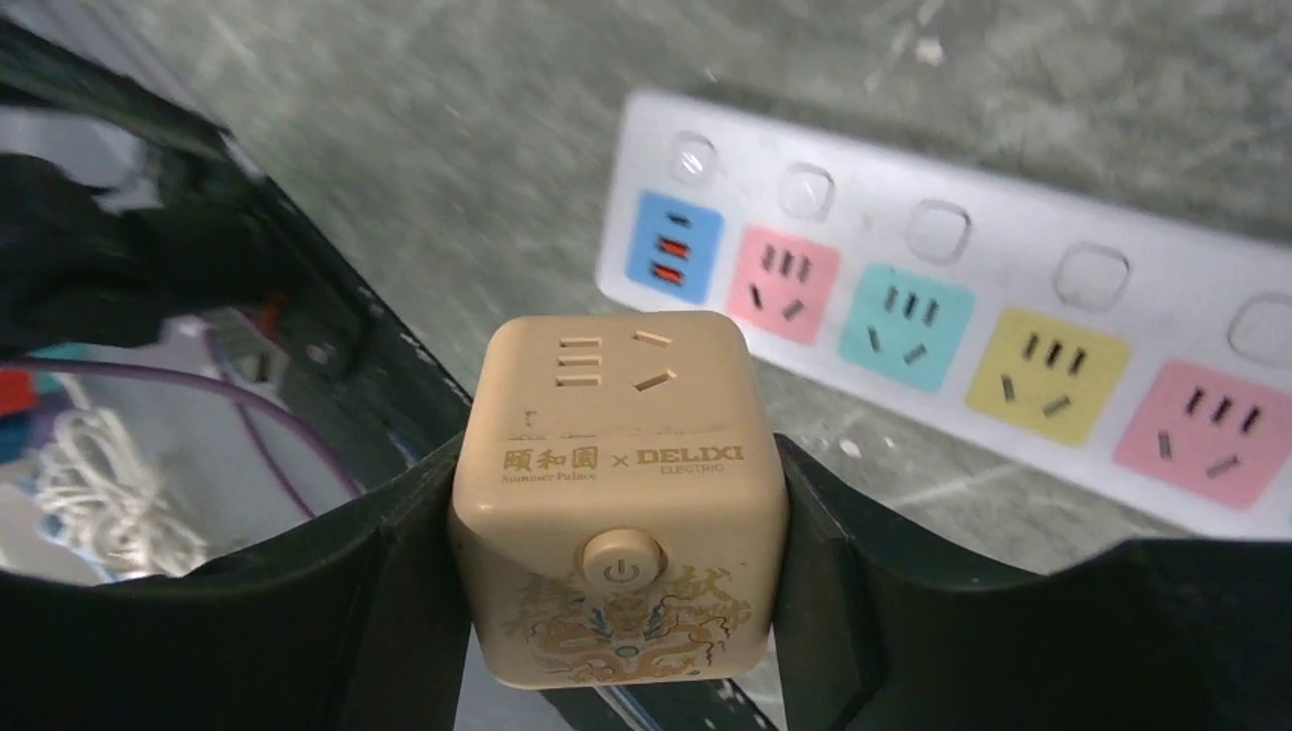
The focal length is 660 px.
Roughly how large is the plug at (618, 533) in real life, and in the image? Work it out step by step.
True size ≈ 7.4 cm
Endpoints: (611, 316), (624, 682)
Apparent size = √((624 − 611)² + (682 − 316)²) = 366 px
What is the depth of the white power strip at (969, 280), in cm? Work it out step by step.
True size ≈ 7.7 cm
Endpoints: (933, 425), (995, 177)
Apparent size = √((995 − 933)² + (425 − 177)²) = 256 px
Depth = focal length × true size / apparent size = 660 × 7.7 / 256 = 19.9 cm
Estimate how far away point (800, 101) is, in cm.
23.3
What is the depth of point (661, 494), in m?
0.104
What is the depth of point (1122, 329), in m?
0.180
